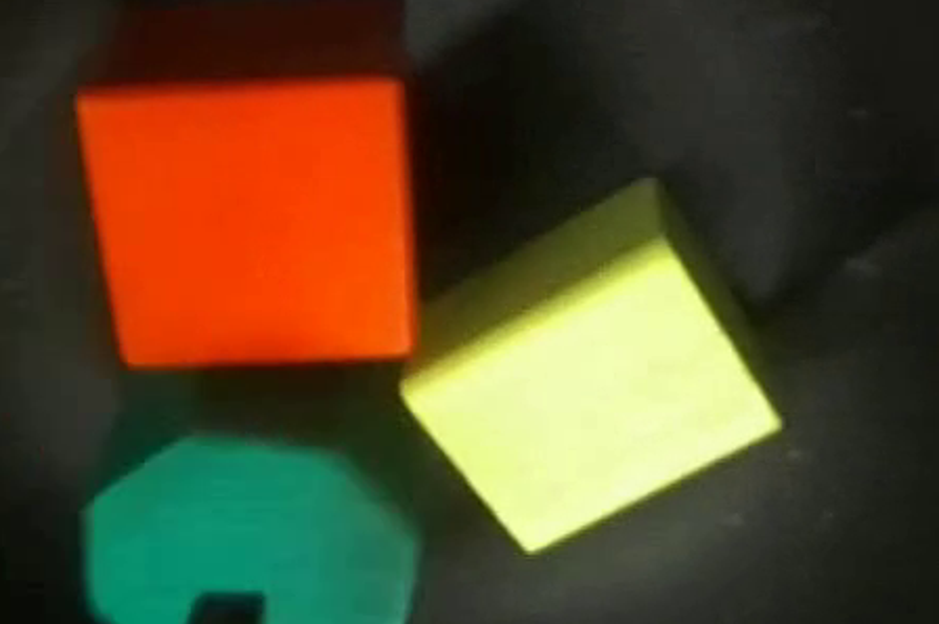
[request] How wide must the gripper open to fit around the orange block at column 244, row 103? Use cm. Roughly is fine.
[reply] Approx. 3 centimeters.
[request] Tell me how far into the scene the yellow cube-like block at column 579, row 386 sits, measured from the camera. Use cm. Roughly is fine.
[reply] Approx. 17 centimeters.
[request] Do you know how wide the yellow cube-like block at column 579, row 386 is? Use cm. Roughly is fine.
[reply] Approx. 4 centimeters.
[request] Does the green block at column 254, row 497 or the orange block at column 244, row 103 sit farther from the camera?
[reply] The green block.
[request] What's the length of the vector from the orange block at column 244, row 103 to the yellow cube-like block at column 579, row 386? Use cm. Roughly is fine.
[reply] Approx. 5 centimeters.
